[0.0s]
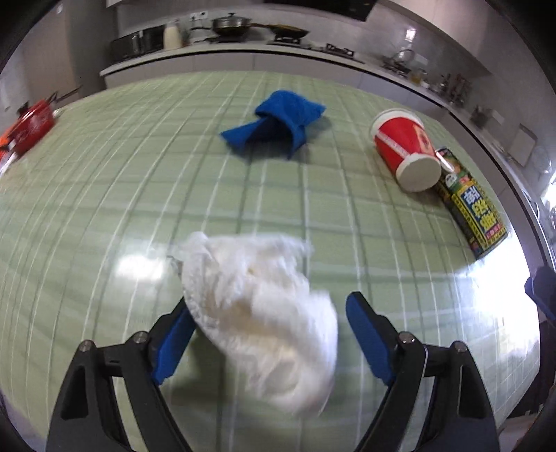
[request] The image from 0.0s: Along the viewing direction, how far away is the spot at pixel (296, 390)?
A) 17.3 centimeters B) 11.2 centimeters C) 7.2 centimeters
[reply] C)
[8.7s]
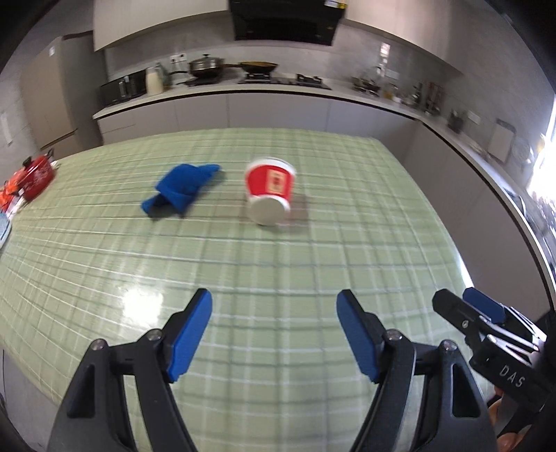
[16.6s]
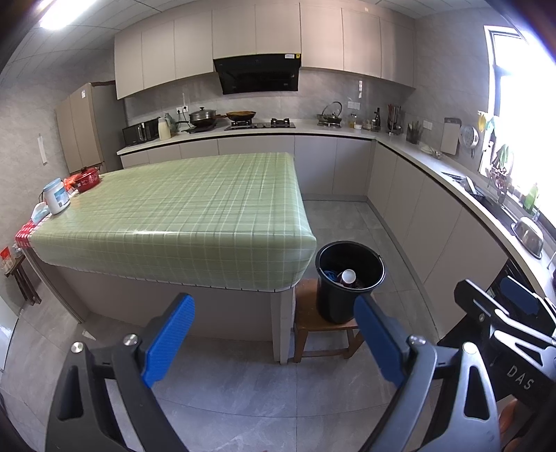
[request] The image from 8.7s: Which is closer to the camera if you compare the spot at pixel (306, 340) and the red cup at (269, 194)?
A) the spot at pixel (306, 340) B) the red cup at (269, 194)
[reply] A)
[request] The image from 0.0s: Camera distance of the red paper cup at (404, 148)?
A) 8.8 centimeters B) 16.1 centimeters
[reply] B)
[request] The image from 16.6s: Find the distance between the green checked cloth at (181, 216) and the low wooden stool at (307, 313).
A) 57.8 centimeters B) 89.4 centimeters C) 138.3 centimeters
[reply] A)
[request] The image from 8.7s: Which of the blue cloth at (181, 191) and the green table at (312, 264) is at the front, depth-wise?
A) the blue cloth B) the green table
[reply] B)
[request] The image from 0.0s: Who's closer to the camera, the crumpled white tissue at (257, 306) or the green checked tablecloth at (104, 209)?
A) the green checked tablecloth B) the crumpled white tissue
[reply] B)
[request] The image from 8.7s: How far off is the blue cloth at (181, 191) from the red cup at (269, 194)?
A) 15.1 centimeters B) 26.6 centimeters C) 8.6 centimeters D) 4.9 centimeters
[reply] A)
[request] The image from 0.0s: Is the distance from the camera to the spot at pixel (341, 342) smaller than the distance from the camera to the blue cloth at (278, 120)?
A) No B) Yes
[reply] B)
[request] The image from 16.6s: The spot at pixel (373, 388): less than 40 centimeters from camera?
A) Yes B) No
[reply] B)
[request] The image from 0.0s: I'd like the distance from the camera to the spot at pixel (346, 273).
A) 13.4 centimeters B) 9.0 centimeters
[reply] A)
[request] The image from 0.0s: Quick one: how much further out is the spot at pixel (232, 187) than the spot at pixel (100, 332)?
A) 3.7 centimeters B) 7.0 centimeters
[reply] B)
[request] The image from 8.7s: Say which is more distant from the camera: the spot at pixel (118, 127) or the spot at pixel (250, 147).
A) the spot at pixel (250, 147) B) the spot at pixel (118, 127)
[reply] B)
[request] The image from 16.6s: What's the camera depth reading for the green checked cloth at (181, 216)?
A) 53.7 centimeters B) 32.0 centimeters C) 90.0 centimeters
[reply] A)
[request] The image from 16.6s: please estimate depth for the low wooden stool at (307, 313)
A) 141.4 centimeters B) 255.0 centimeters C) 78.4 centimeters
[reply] C)
